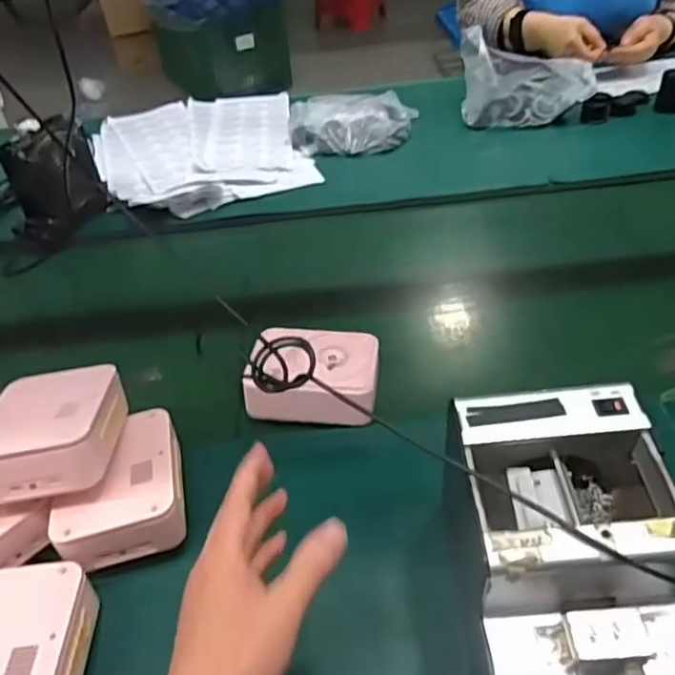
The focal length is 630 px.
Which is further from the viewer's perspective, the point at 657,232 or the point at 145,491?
the point at 657,232

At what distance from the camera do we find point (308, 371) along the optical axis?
0.46m

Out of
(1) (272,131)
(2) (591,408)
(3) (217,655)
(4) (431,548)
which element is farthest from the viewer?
(1) (272,131)

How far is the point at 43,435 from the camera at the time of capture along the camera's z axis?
19.15 inches

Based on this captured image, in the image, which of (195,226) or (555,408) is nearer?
(555,408)

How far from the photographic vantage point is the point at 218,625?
1.171 ft

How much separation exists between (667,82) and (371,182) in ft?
1.66

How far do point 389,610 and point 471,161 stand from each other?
757 mm

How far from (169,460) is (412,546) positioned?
0.21 m

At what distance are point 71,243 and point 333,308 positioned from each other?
0.41 metres

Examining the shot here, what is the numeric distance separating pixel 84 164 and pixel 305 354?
62.4cm

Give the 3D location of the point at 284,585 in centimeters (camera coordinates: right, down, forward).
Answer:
(-3.1, 14.7, 37.2)

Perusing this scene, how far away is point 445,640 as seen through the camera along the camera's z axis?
0.46 meters

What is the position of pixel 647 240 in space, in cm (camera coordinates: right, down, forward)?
(56.3, -17.6, 114.3)

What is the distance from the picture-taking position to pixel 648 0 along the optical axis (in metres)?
1.23

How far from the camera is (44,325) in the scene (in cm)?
91.9

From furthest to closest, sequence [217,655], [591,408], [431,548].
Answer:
[431,548] > [591,408] > [217,655]

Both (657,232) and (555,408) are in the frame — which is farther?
(657,232)

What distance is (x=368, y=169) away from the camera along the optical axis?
99.9 cm

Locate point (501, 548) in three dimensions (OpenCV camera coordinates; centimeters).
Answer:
(9.3, 12.1, 36.0)

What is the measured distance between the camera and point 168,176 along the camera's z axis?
971 mm

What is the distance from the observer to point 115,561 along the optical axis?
0.51 metres

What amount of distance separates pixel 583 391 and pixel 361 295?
61.6 centimetres
